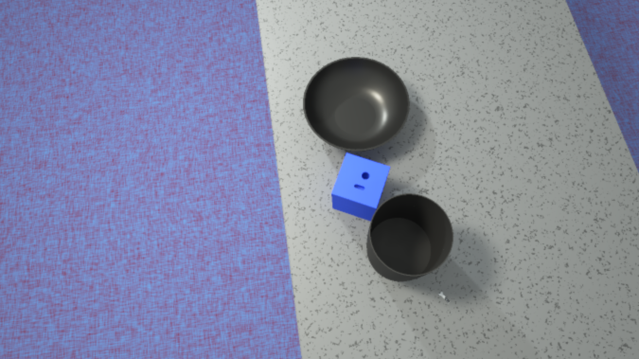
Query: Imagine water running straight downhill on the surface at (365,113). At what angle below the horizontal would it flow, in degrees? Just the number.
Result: 0
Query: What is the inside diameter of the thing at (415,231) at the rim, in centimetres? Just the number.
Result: 10.3
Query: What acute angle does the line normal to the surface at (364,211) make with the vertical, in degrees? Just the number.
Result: 90
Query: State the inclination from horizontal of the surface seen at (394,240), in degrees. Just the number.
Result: 0
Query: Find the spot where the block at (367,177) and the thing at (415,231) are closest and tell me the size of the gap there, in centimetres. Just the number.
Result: 0.5
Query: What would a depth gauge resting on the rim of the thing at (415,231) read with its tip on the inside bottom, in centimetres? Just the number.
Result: 10.9
